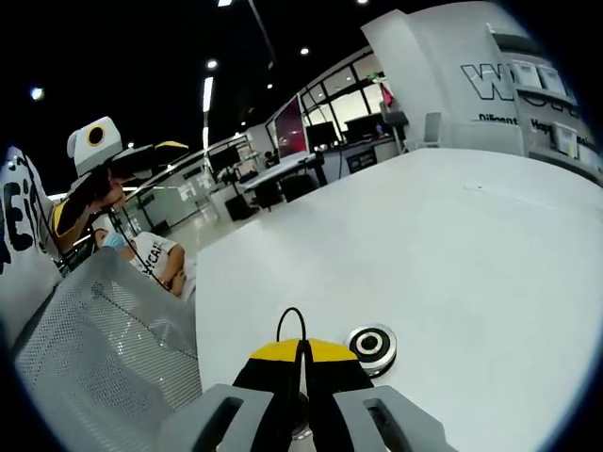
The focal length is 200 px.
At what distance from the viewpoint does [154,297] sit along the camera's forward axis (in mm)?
240

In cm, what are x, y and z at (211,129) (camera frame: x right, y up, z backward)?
(-229.0, 275.9, -406.3)

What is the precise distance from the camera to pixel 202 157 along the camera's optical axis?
4368mm

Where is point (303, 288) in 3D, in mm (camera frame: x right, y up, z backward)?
(1, -61, -246)

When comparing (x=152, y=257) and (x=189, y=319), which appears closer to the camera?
(x=189, y=319)

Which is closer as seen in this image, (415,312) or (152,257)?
(415,312)

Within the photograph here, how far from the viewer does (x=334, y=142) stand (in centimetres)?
258.0

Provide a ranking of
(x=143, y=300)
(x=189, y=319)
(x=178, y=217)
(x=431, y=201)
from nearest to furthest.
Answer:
(x=143, y=300), (x=189, y=319), (x=431, y=201), (x=178, y=217)

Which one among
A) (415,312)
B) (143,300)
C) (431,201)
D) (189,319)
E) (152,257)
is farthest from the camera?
(152,257)

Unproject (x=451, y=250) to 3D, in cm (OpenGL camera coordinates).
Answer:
(19.0, -1.3, -20.4)

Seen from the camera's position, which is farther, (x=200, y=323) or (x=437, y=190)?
(x=437, y=190)

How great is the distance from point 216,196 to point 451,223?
13.119 feet

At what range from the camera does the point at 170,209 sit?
4.024m

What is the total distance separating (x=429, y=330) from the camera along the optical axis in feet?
0.441

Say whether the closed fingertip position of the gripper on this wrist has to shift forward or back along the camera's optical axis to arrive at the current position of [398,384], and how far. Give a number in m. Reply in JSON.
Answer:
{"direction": "back", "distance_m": 0.019}

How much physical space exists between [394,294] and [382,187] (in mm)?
376

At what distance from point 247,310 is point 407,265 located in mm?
208

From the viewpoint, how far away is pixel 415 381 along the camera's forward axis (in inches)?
4.00

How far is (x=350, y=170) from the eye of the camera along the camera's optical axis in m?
2.048

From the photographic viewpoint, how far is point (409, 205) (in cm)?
35.0

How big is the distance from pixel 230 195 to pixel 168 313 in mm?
3839

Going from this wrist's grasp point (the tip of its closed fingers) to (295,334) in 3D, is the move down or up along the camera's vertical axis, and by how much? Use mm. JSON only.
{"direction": "down", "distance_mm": 34}

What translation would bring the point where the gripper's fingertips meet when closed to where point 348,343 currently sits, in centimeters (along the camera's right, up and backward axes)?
(3.1, -1.9, -1.4)

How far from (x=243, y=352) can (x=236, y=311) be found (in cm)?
7.4

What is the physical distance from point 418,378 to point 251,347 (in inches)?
6.39

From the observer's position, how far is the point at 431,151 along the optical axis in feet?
2.604

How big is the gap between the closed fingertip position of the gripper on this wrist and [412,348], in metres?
0.089
